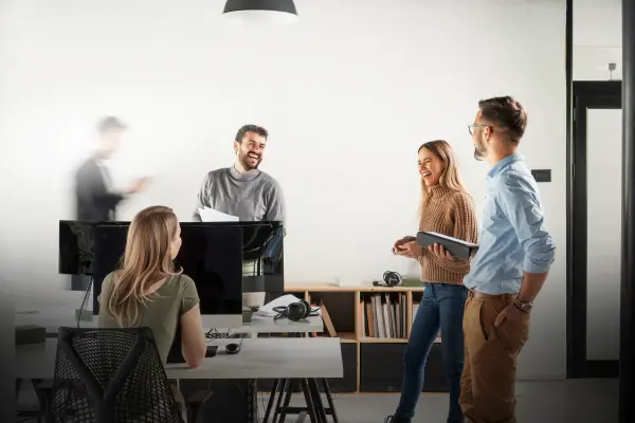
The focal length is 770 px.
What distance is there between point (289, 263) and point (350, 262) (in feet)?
1.48

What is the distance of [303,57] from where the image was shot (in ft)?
18.6

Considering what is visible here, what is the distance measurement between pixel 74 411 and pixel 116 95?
11.7ft

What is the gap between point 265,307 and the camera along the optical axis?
4.33 metres

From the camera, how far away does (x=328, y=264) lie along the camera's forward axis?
5.70 meters

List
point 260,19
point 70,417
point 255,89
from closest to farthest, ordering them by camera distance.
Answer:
point 70,417 < point 260,19 < point 255,89

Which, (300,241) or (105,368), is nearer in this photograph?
(105,368)

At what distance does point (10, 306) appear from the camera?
3.40 metres

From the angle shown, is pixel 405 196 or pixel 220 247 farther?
pixel 405 196

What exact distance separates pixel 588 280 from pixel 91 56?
159 inches

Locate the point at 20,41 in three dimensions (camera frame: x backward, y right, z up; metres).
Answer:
(-5.63, -2.16, 1.24)

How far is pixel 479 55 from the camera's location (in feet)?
18.8

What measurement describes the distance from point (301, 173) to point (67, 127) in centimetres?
174

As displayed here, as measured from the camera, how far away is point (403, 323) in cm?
545

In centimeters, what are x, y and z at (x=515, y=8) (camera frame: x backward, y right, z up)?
(-570, 146, 149)

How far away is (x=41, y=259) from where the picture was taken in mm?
5664

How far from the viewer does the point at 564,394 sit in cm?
532

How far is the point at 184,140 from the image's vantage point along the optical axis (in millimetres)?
5645

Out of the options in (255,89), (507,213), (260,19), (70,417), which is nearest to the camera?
(70,417)

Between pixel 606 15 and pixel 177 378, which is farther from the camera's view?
pixel 606 15

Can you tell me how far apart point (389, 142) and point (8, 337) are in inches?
125

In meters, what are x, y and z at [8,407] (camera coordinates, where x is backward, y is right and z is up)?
(-3.41, -1.36, -0.87)

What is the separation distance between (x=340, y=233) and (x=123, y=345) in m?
3.35
